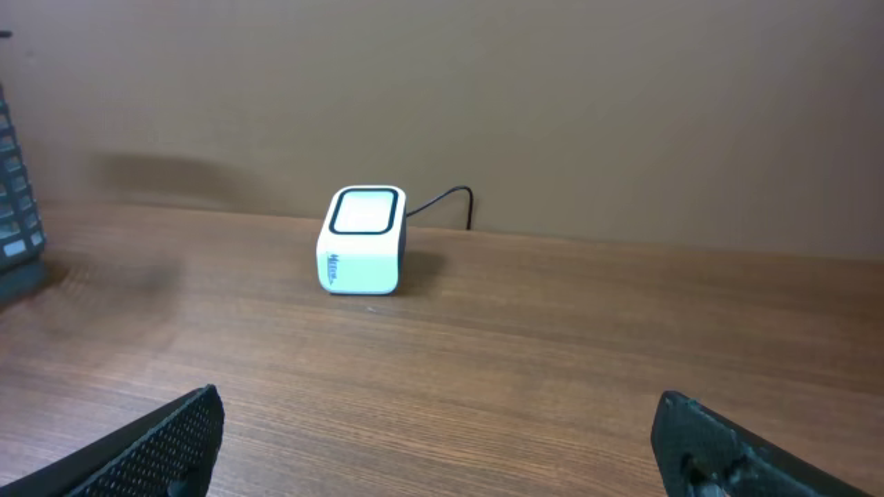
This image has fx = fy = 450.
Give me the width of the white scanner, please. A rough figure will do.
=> 9 centimeters.
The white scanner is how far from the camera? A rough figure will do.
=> 48 centimeters.
